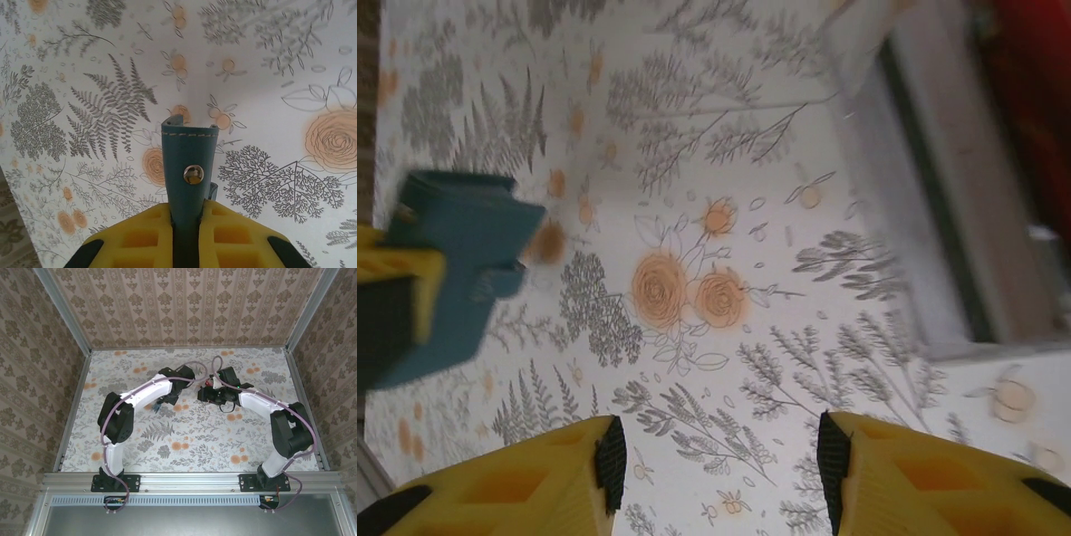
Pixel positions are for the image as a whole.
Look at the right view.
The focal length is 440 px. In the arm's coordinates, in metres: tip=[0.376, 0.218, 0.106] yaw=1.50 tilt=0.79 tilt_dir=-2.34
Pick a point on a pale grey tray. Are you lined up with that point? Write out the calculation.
Pale grey tray: at (915, 190)
Going straight down, the gripper lands at: (869, 365)
Gap right in the picture ≈ 0.028 m
Gap up in the picture ≈ 0.057 m
Picture right, in the arm's axes = (cos(yaw), sin(yaw)) = (cos(1.50), sin(1.50)) = (0.071, 0.997)
Picture up, in the arm's axes = (-sin(yaw), cos(yaw)) = (-0.997, 0.071)
Move = gap right · picture right + gap up · picture up = 0.028 · (0.071, 0.997) + 0.057 · (-0.997, 0.071) = (-0.055, 0.032) m
Goal = tip + move = (0.376, 0.218) + (-0.055, 0.032) = (0.321, 0.250) m
Distance to move = √((-0.055)² + 0.032²) = 0.064 m
Lined up (within 0.02 m)? 0.064 ≥ 0.02, so no
